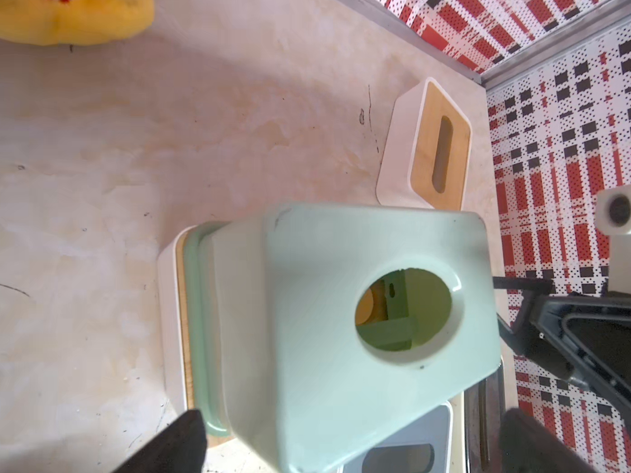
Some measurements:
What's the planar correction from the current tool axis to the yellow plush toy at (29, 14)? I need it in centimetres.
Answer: 19.6cm to the left; 12.6cm up
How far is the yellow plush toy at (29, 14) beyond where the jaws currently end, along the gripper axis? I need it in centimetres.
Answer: around 16.4cm
